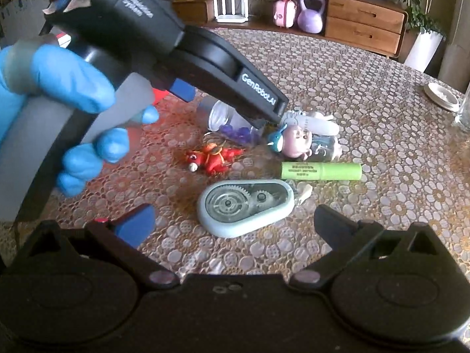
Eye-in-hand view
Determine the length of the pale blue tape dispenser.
3.1 inches
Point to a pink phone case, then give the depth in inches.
The camera can't see the pink phone case from here.
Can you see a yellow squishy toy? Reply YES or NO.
NO
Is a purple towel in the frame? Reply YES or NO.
NO
